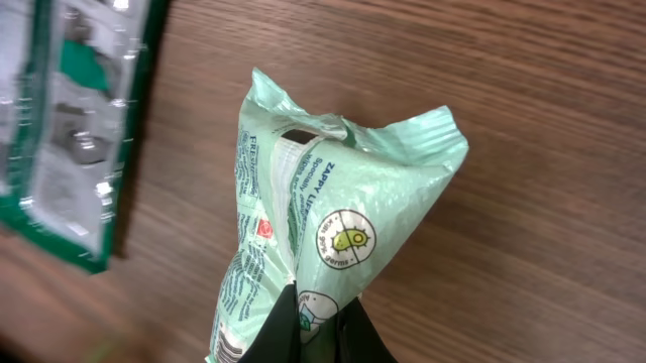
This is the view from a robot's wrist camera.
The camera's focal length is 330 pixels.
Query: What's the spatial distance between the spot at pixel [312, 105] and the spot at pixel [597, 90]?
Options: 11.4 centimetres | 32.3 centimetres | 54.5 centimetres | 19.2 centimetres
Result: 11.4 centimetres
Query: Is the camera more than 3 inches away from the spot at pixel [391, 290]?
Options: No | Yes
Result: Yes
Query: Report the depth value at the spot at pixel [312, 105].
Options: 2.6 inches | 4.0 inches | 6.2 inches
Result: 6.2 inches
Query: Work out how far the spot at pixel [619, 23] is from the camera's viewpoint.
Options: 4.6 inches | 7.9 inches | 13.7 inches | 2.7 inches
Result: 4.6 inches
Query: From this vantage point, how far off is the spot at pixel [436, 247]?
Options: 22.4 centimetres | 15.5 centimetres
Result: 15.5 centimetres
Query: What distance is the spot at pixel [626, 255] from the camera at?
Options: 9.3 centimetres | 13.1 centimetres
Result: 13.1 centimetres
